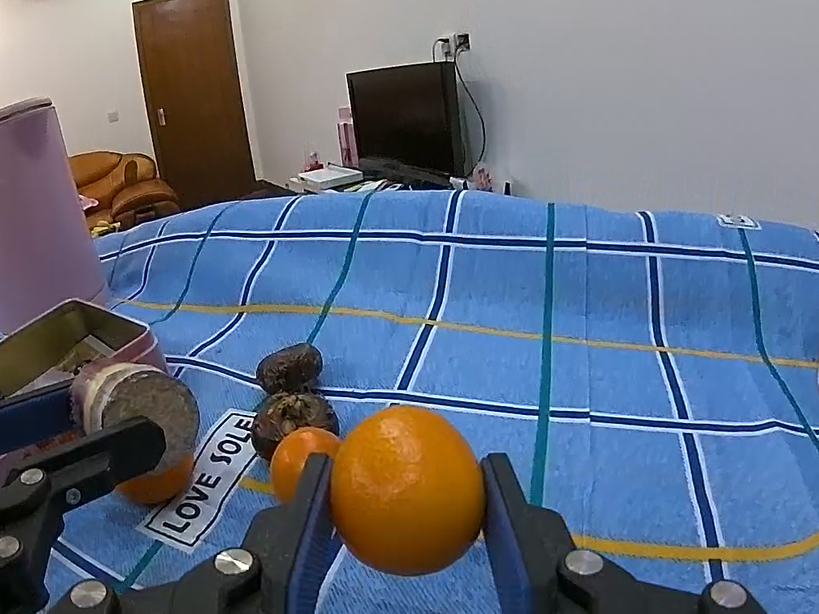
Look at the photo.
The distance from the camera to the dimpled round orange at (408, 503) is 9.7 cm.
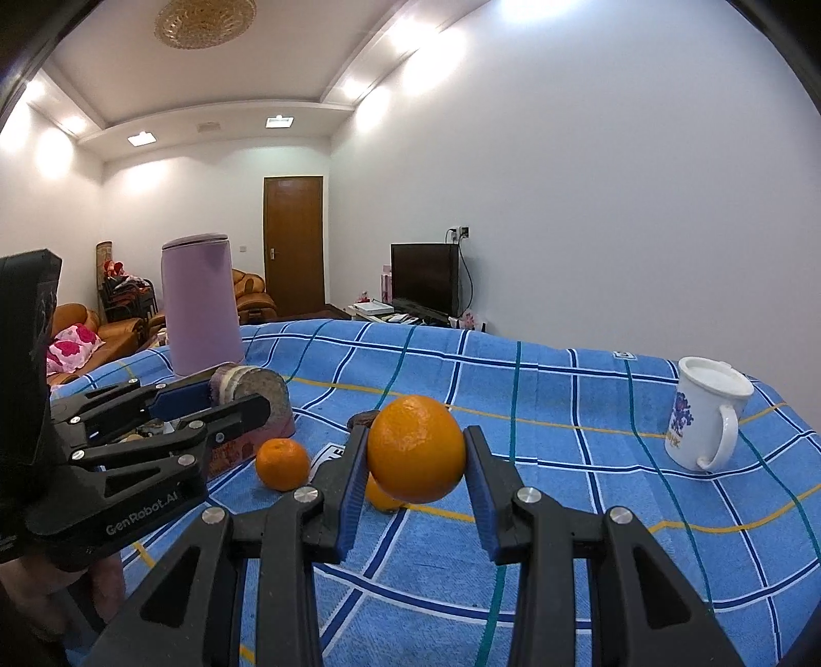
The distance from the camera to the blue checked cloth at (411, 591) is 14.6 cm.
